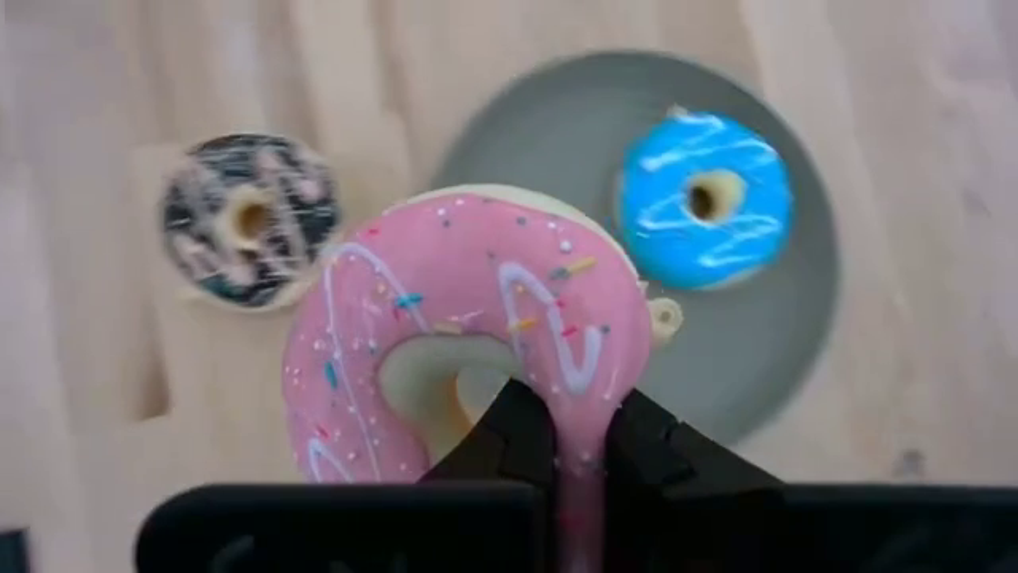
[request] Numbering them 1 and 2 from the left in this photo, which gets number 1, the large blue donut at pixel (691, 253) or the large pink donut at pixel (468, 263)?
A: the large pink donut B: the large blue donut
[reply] A
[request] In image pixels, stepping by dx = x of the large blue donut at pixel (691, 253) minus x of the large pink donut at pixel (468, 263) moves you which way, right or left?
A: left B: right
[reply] B
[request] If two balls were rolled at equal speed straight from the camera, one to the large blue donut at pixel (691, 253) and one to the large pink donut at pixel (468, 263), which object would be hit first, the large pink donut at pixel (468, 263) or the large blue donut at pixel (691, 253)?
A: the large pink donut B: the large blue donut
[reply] A
